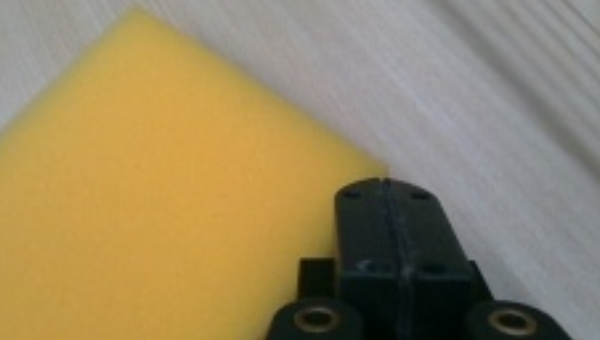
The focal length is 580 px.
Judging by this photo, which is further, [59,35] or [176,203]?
[59,35]

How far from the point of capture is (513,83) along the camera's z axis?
14.2 centimetres

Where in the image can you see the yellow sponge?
(67,290)

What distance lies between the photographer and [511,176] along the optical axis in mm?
133

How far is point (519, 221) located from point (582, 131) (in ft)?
0.093

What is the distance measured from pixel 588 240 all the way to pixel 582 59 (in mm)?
47

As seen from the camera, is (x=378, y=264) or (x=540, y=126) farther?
(x=540, y=126)

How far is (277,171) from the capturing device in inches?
4.65

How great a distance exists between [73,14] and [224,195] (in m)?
0.080

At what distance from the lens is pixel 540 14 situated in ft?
0.489

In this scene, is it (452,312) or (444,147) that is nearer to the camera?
(452,312)

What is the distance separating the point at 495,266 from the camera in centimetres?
12.6

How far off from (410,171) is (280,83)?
4.1 cm

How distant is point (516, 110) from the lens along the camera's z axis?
0.139m

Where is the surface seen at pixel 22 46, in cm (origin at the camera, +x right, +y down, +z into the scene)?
(-7.8, -3.5, 16.6)

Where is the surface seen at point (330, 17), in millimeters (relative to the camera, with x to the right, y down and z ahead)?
(8, -41, 156)

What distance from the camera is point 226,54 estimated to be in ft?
0.511

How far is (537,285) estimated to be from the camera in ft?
0.403
